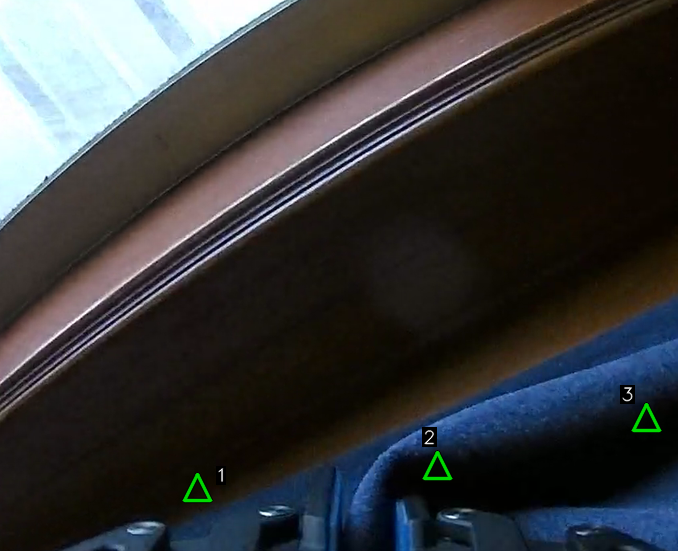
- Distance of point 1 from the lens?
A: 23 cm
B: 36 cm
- A
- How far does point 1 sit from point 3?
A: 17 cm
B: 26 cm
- A
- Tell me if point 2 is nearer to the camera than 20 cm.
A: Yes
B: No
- A
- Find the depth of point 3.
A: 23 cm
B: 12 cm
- B
